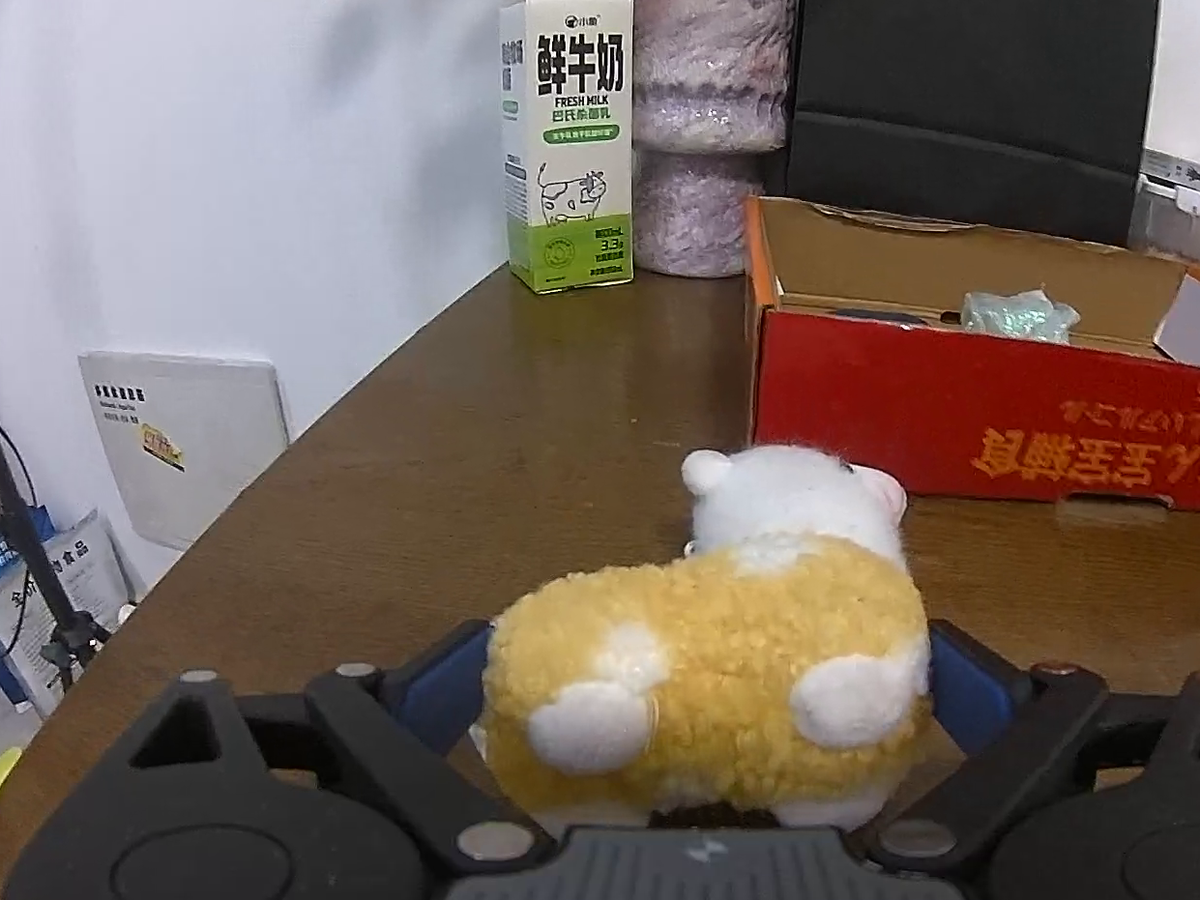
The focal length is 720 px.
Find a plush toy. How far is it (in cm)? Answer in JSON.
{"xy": [758, 670], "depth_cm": 12.5}
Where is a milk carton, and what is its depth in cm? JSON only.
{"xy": [565, 24], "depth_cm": 38.6}
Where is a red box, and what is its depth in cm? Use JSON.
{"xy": [865, 369], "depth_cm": 24.7}
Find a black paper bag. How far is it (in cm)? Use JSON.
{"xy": [979, 28], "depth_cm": 40.2}
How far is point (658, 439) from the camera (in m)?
0.307
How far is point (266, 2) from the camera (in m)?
0.518
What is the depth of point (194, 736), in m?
0.075
